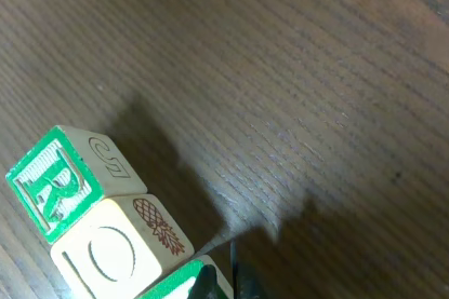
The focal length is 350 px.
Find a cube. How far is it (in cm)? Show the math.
Position in the image: (75, 172)
Opposite edges: (26, 208), (117, 148)
Size in the image = sqrt((117 - 26)**2 + (208 - 148)**2) = 109 px
Physical size ~ 3.8 cm
Depth = focal length * physical size / size in the image = 350 * 3.8 / 109 = 12.2 cm
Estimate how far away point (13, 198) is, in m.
0.16
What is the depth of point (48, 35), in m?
0.15
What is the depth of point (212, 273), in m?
0.09
